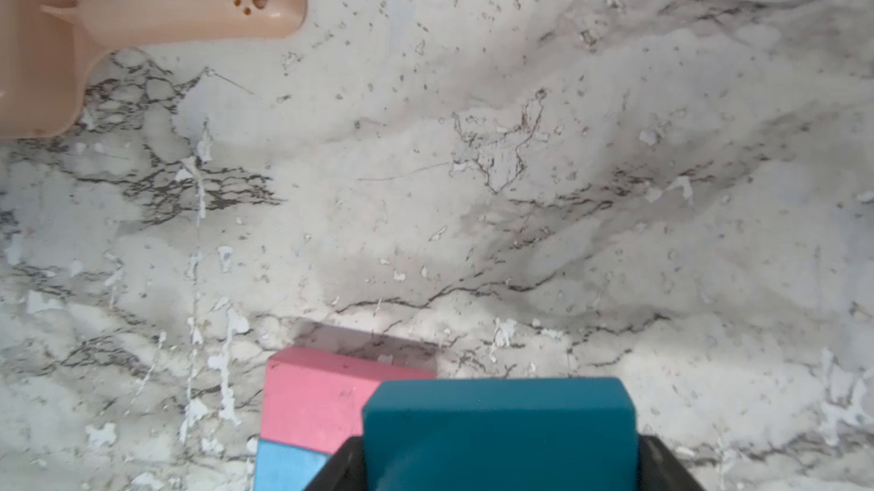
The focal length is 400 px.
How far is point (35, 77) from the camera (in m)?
0.148
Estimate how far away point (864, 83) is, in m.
0.130
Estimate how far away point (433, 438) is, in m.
0.083
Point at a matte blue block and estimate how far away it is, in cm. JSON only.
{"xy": [495, 458], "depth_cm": 8.3}
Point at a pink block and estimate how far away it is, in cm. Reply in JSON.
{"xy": [321, 388], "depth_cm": 14.1}
